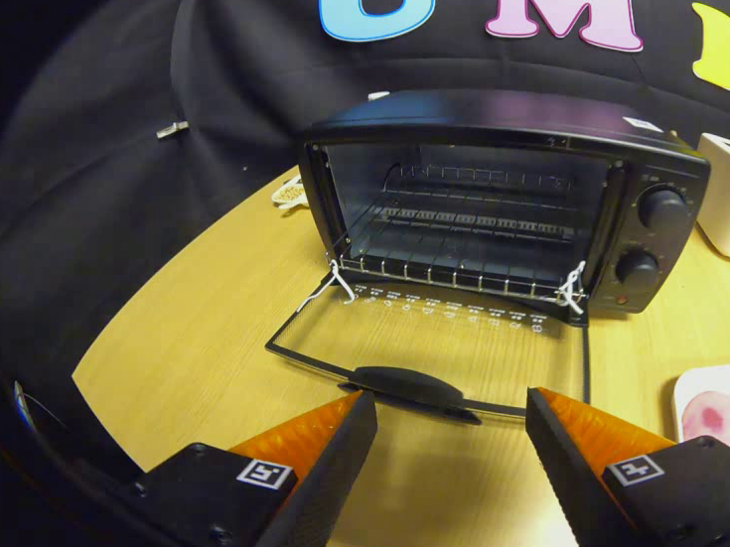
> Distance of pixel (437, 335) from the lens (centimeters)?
30.1 cm.
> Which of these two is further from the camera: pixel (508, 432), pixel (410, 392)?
Pixel (410, 392).
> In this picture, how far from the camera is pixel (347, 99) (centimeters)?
69.2 cm.
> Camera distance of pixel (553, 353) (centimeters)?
24.7 cm.
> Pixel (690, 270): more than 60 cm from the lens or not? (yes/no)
No.
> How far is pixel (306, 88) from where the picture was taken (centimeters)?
69.0 cm.
